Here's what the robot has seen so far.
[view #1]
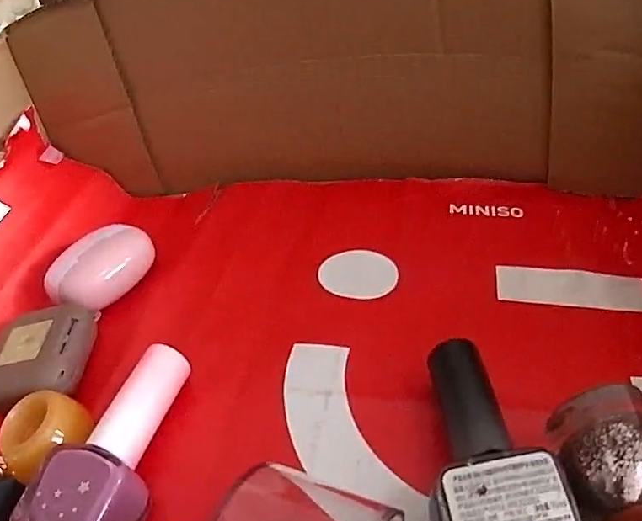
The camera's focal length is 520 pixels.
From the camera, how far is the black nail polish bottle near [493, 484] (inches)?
The camera is 4 inches from the black nail polish bottle near [493, 484].
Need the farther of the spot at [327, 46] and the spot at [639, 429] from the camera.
The spot at [327, 46] is the more distant one.
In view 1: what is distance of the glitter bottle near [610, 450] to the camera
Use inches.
Roughly 4 inches.
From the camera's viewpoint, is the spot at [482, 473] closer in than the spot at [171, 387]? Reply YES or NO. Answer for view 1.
YES
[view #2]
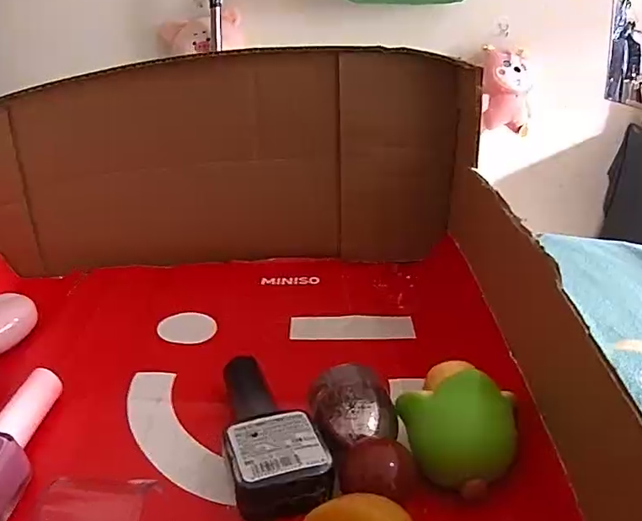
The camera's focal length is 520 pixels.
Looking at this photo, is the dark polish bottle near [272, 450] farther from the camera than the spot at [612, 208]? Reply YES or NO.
NO
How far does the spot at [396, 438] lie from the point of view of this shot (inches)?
7 inches.
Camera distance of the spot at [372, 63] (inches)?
Approximately 11 inches.
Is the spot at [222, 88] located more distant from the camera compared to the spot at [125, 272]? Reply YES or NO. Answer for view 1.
YES
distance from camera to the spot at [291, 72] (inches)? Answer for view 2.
It's roughly 11 inches from the lens.
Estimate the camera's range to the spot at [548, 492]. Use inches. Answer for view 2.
About 6 inches from the camera.
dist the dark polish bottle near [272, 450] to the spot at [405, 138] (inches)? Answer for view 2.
Looks like 8 inches.
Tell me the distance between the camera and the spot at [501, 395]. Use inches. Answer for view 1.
6 inches.
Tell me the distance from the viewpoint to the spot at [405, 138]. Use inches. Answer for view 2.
The spot at [405, 138] sits about 12 inches away.
